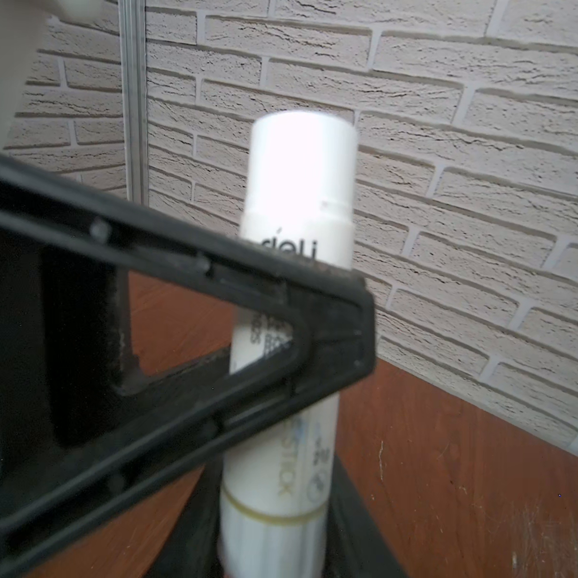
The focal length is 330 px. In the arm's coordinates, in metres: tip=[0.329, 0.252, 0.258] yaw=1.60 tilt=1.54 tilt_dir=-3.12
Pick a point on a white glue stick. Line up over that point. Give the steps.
White glue stick: pixel (299, 175)
Where the gripper would land: (268, 467)
Offset right in the picture ≈ -0.004 m
Offset up in the picture ≈ 0.004 m
Picture right, in the arm's axes = (cos(yaw), sin(yaw)) = (cos(1.60), sin(1.60)) = (-0.029, 1.000)
Picture up, in the arm's axes = (-sin(yaw), cos(yaw)) = (-1.000, -0.029)
Move = offset right × picture right + offset up × picture up = -0.004 × (-0.029, 1.000) + 0.004 × (-1.000, -0.029) = (-0.004, -0.004) m
Goal = tip + move = (0.329, 0.252) + (-0.004, -0.004) = (0.325, 0.248) m
Length of the move = √((-0.004)² + (-0.004)²) = 0.006 m
Already lined up (within 0.02 m)? 0.006 < 0.02, so yes
